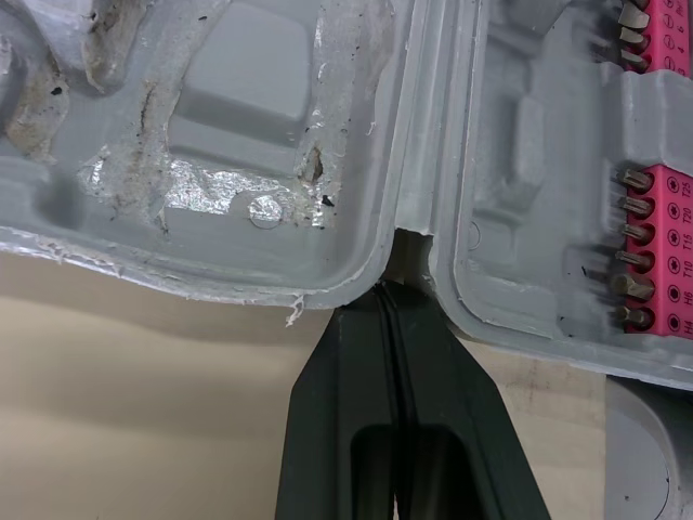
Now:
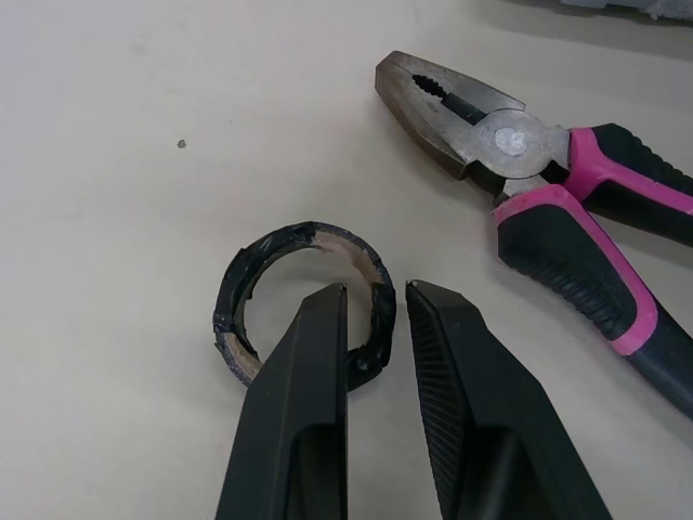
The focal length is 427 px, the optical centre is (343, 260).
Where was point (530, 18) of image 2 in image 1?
out of view
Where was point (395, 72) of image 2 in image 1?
out of view
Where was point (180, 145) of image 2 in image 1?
out of view
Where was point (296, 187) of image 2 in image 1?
out of view
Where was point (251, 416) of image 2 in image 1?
on the gripper
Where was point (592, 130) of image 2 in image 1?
out of view
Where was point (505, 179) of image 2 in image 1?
out of view
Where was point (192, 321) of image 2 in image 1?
out of view
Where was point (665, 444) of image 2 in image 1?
out of view
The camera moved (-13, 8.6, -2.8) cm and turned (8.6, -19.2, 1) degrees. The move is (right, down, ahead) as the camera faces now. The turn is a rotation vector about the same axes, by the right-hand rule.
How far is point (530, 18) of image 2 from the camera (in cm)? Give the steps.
Same point in image 1: out of view, so can't triangulate
Depth by eye ≈ 14.0 cm
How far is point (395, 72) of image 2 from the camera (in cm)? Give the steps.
Same point in image 1: out of view, so can't triangulate
Depth by eye ≈ 12.6 cm
